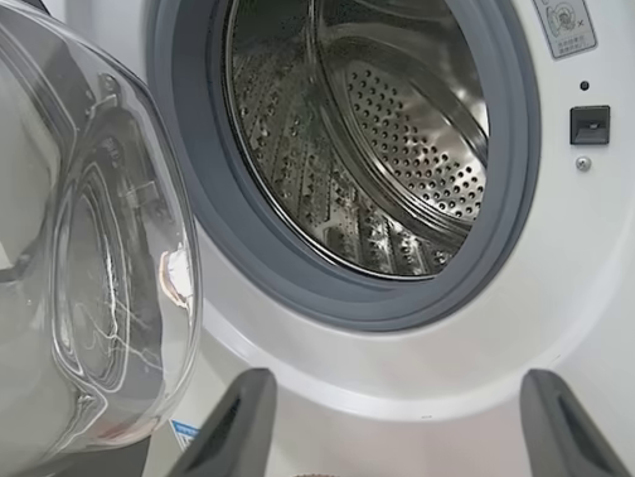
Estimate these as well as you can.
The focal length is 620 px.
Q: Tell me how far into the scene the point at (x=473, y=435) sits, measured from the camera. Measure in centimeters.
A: Roughly 48.7 centimeters.
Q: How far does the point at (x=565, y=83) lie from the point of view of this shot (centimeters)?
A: Roughly 37.4 centimeters.
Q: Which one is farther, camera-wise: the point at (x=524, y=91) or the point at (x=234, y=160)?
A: The point at (x=234, y=160).
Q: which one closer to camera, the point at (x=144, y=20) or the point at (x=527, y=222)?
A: The point at (x=527, y=222).
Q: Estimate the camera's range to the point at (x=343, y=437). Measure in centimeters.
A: Roughly 58.4 centimeters.
